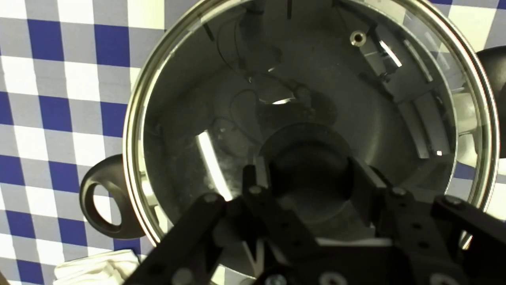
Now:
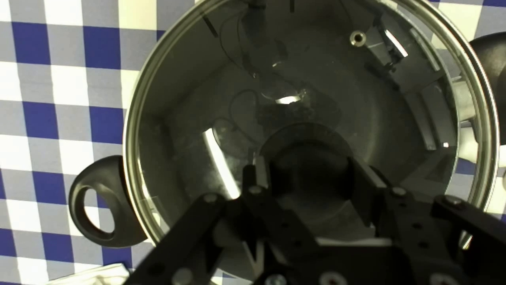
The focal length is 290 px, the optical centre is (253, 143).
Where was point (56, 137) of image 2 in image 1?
[70, 130]
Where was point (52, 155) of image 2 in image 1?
[67, 147]
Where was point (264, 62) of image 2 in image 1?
[263, 72]
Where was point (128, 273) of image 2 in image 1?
[136, 259]
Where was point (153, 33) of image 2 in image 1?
[160, 32]
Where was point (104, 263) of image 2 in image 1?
[115, 248]
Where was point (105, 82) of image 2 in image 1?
[116, 79]
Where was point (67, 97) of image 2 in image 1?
[79, 92]
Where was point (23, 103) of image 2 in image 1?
[39, 97]
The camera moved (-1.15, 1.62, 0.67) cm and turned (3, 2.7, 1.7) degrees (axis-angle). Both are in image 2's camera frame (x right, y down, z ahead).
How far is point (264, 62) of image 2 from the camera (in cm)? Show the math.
Match in image 1: (263, 72)
Lens distortion: small
Corrected for the turn = (263, 72) rotated by (-3, -2.7, -1.7) degrees = (247, 88)
Disparity in y = 88 - 62 = 26 px
Pixels from centre = 88 - 143 = -55 px
Depth = (focal length * move down - pixels from centre * move ahead) / disparity = (290 * 1.62 - (-55) * 0.67) / 26 = (469.8 - (-36.85)) / 26 = 506.65 / 26 = 19.5 cm
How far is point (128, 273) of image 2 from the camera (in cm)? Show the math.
Match in image 1: (136, 259)
Lens distortion: small
Corrected for the turn = (136, 259) rotated by (-3, -2.7, -1.7) degrees = (121, 283)
Disparity in y = 283 - 273 = 10 px
Pixels from centre = 283 - 143 = 140 px
Depth = (focal length * move down - pixels from centre * move ahead) / disparity = (290 * 1.62 - 140 * 0.67) / 10 = (469.8 - 93.8) / 10 = 376 / 10 = 37.6 cm
